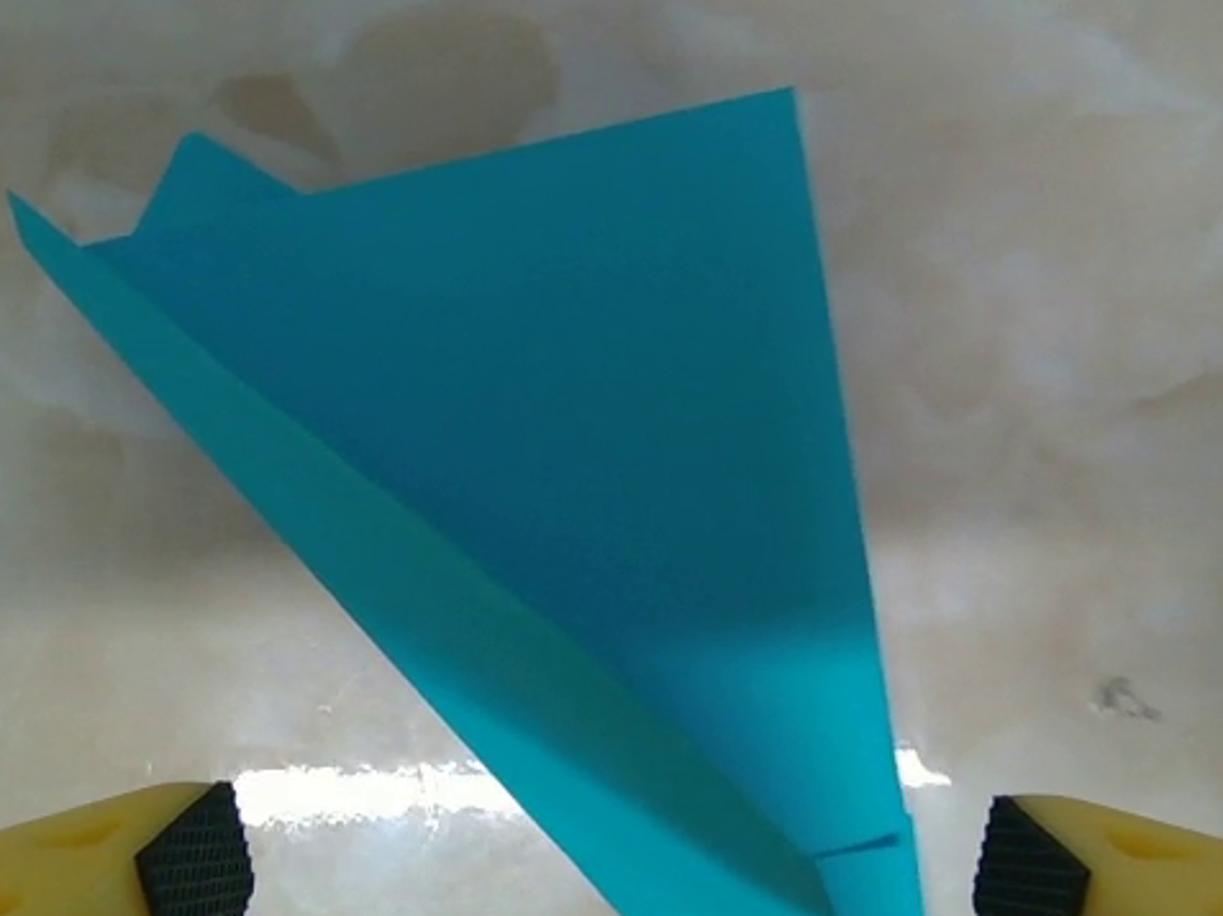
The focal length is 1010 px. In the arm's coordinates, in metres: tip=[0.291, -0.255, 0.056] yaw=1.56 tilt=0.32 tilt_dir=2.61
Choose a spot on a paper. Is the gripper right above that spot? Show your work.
Paper: at (524, 386)
Spot straight below the gripper: (569, 692)
Error right in the picture ≈ -0.005 m
Error up in the picture ≈ 0.039 m
Picture right, in the arm's axes = (cos(yaw), sin(yaw)) = (cos(1.56), sin(1.56)) = (0.011, 1.000)
Picture up, in the arm's axes = (-sin(yaw), cos(yaw)) = (-1.000, 0.011)
Move = error right × picture right + error up × picture up = -0.005 × (0.011, 1.000) + 0.039 × (-1.000, 0.011) = (-0.039, -0.005) m
Target = tip + move = (0.291, -0.255) + (-0.039, -0.005) = (0.252, -0.260) m
Distance to move = √((-0.039)² + (-0.005)²) = 0.039 m
Lined up (within 0.02 m)? 0.039 ≥ 0.02, so no
